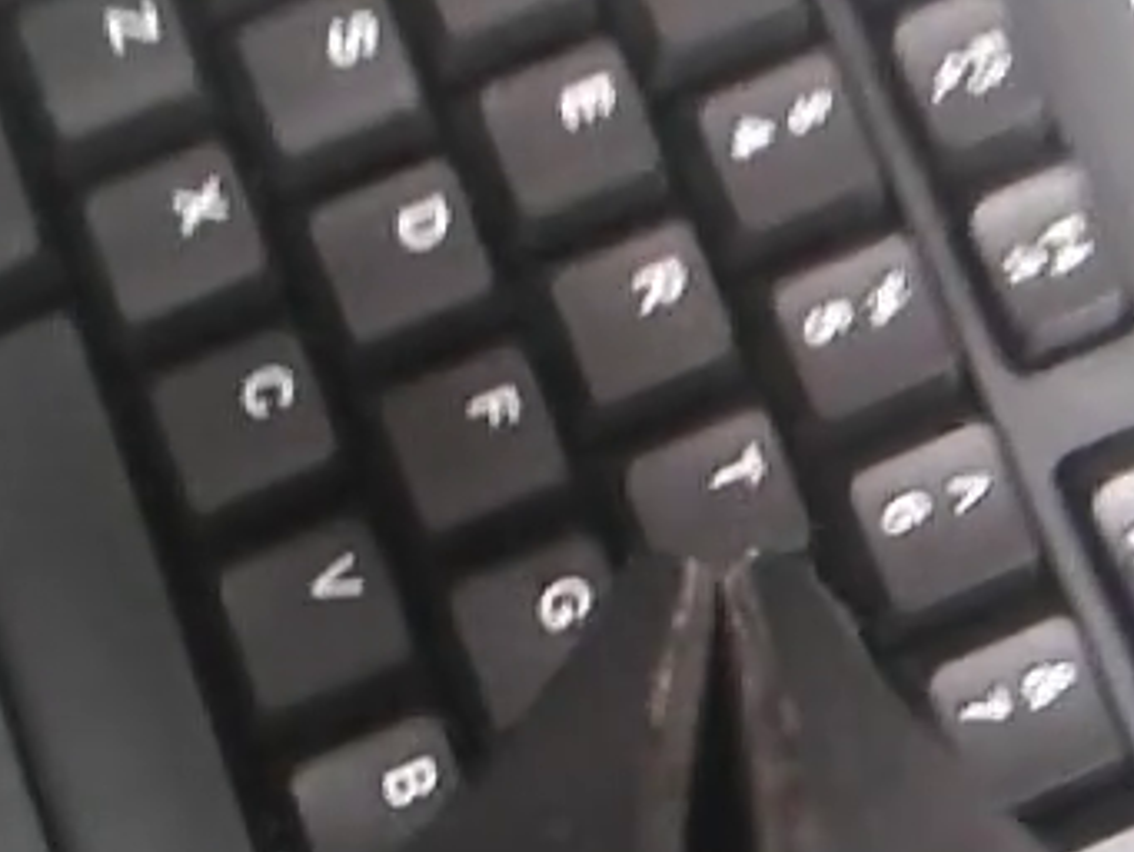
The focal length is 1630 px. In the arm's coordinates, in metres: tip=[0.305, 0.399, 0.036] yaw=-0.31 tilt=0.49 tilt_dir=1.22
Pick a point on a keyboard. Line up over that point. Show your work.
Keyboard: at (360, 104)
Going straight down, the gripper lands at: (701, 720)
Offset right in the picture ~ -0.032 m
Offset up in the picture ~ 0.055 m
Picture right, in the arm's axes = (cos(yaw), sin(yaw)) = (cos(-0.31), sin(-0.31)) = (0.952, -0.305)
Picture up, in the arm's axes = (-sin(yaw), cos(yaw)) = (0.305, 0.952)
Move = offset right * picture right + offset up * picture up = -0.032 * (0.952, -0.305) + 0.055 * (0.305, 0.952) = (-0.014, 0.062) m
Goal = tip + move = (0.305, 0.399) + (-0.014, 0.062) = (0.291, 0.461) m
Distance to move = sqrt((-0.014)**2 + 0.062**2) = 0.064 m
Lined up already (within 0.02 m)? 0.064 >= 0.02, so no
